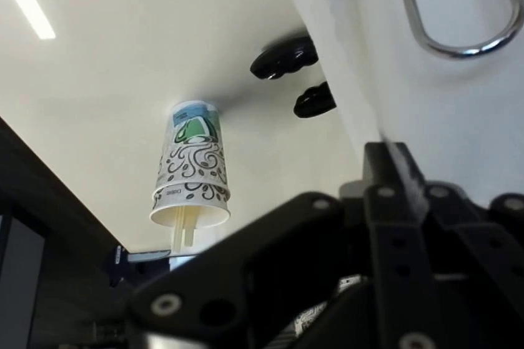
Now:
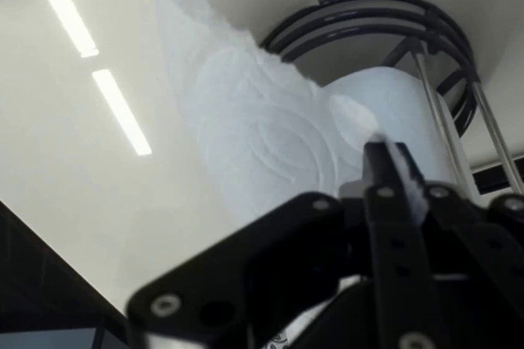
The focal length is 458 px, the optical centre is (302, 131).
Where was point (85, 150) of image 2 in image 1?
out of view
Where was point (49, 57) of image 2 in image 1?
out of view
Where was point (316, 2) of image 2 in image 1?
out of view
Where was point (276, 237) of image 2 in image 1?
on the gripper
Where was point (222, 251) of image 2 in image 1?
on the gripper
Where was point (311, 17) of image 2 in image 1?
out of view
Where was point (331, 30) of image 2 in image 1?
out of view
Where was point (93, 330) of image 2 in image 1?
out of view
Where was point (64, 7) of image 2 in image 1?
out of view
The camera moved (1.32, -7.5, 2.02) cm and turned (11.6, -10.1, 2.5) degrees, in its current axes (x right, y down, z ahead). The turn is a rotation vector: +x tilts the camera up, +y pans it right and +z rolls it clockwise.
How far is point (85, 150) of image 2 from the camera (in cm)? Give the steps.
Match in image 1: out of view, so can't triangulate
Depth by eye: about 38.3 cm
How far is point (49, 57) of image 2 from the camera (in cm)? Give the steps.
Match in image 1: out of view, so can't triangulate
Depth by eye: about 30.9 cm
